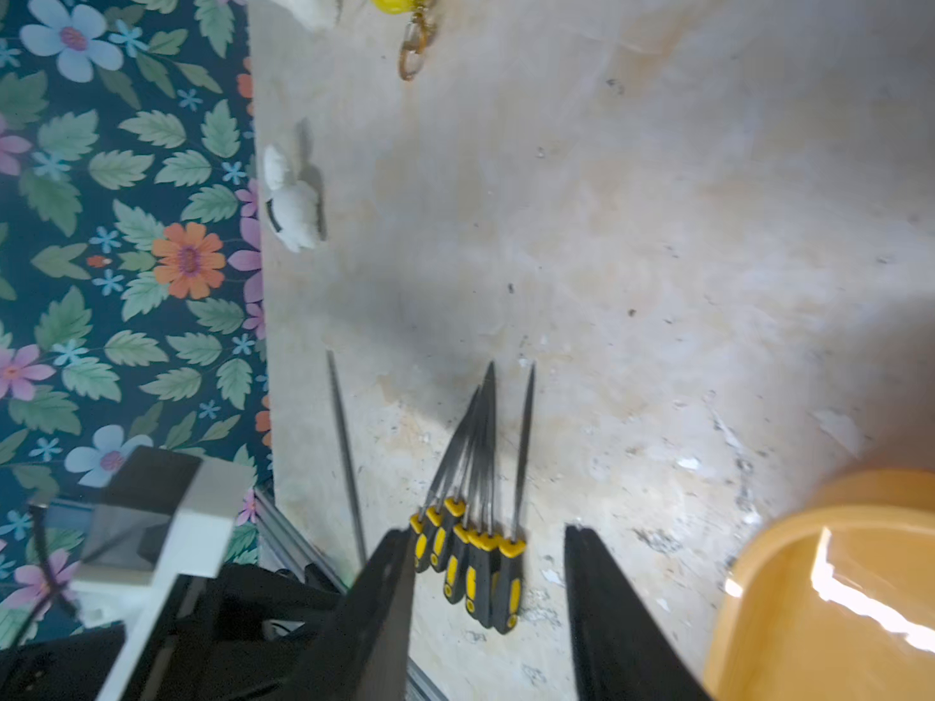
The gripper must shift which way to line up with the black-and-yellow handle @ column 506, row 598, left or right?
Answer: right
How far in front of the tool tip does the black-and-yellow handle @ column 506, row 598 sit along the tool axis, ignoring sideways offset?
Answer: roughly 11.2 cm
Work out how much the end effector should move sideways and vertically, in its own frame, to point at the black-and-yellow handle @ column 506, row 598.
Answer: right 1.8 cm, then down 20.0 cm
